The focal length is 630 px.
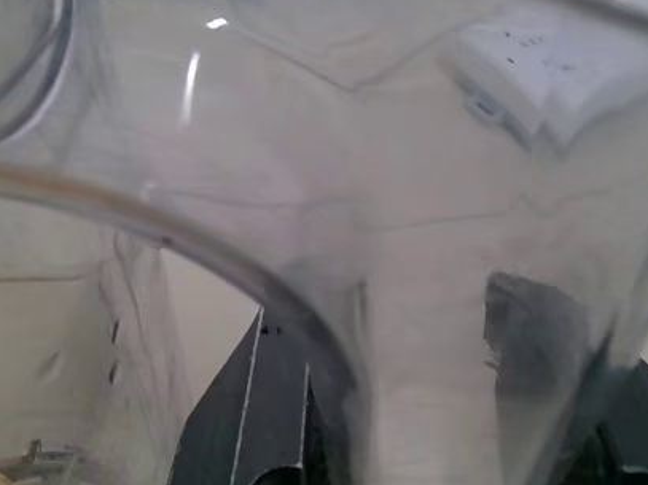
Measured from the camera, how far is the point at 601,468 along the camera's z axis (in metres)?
0.061

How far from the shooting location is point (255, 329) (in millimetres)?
73

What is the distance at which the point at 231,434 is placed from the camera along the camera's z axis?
6.2 cm

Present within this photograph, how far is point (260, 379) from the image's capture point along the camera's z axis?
0.068 metres

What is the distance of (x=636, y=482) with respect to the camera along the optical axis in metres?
0.058

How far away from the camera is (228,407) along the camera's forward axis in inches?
2.55

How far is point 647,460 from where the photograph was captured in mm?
59

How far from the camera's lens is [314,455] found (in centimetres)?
6.2
